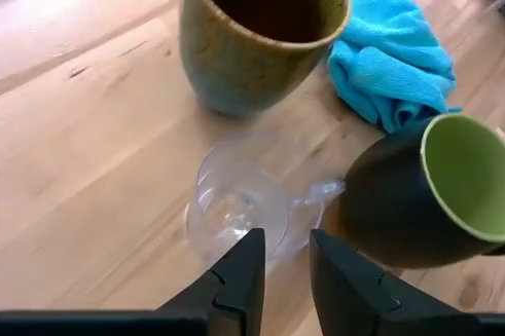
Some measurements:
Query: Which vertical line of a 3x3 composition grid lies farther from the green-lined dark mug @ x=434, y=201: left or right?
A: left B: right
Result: A
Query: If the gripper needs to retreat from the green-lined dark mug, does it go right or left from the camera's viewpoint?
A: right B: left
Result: B
